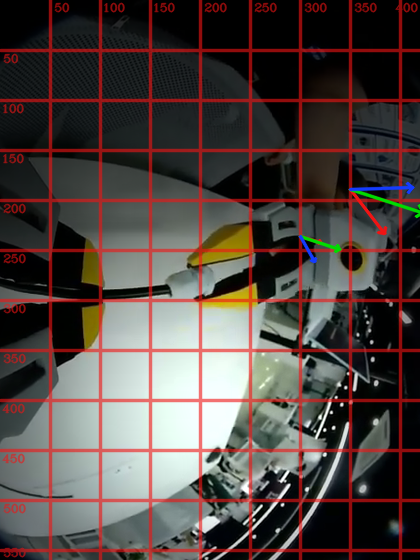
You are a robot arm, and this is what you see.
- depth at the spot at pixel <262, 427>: 9 ft
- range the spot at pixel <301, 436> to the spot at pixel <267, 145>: 15 ft
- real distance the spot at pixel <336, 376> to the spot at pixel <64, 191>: 20 ft
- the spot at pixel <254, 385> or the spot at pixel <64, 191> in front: the spot at pixel <64, 191>
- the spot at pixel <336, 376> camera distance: 13 ft
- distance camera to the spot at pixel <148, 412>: 1 ft
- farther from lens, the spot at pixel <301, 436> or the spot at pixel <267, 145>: the spot at pixel <301, 436>
